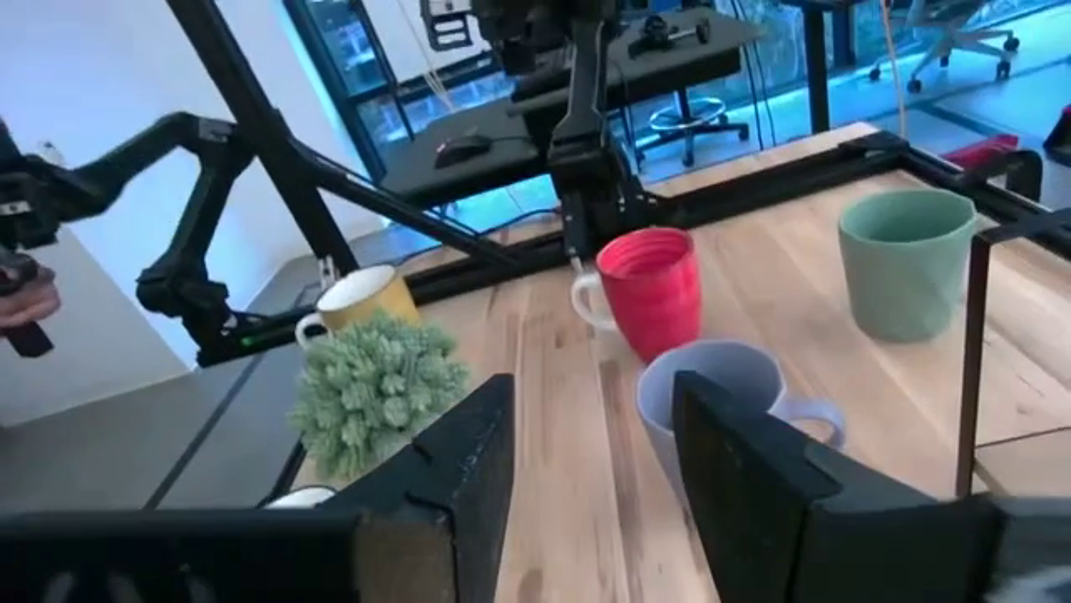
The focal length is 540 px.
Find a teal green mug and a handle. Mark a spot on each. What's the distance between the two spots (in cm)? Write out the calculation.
Teal green mug: pixel (906, 226), depth ~ 44.4 cm
Handle: pixel (800, 409), depth ~ 31.0 cm
Offset in the image plane ~ 19.5 cm
Depth offset = 44.4 - 31.0 = 13.4 cm
Straight-line distance = sqrt(offset in the image plane**2 + depth offset**2) = sqrt(19.5**2 + 13.4**2) = 23.7 cm
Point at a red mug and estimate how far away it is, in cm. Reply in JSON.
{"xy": [656, 283], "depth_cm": 44.7}
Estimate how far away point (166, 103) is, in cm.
301.0
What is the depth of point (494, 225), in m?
0.956
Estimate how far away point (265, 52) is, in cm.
324.0
